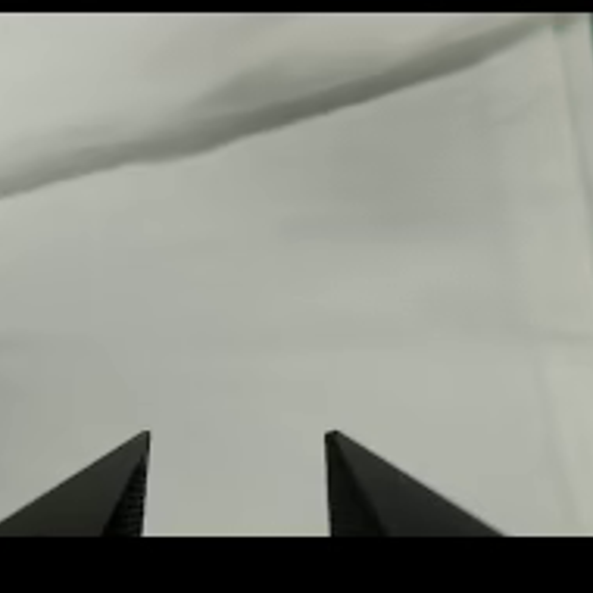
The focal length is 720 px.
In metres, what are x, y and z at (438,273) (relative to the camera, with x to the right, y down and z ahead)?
(0.045, -0.007, 0.233)

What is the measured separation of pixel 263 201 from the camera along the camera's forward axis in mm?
262

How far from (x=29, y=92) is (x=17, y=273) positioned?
91mm

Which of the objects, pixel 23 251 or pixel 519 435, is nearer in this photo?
pixel 519 435

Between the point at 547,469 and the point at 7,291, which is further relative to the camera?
the point at 7,291

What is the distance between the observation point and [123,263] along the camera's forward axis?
0.309 m

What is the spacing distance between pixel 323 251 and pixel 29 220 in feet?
0.531

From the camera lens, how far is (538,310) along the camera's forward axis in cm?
22.0

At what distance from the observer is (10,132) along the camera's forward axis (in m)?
0.328

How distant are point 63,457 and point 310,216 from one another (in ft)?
0.670

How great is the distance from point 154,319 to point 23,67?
127mm

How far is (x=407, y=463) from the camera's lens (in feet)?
0.838

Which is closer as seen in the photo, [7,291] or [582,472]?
[582,472]

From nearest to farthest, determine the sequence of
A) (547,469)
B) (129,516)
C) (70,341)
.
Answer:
(129,516) → (547,469) → (70,341)

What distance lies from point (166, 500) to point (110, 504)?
19.3 cm

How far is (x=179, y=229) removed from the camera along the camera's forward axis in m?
0.287

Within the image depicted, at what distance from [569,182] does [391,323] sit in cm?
7.1

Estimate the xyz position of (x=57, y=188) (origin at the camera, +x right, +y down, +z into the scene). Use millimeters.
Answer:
(-109, -49, 320)

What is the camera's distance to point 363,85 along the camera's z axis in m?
0.232

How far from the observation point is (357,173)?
240 mm

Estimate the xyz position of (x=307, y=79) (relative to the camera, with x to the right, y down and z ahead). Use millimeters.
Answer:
(3, -72, 241)

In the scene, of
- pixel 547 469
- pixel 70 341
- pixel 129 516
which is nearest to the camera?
pixel 129 516

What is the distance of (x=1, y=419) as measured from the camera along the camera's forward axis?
1.281 feet
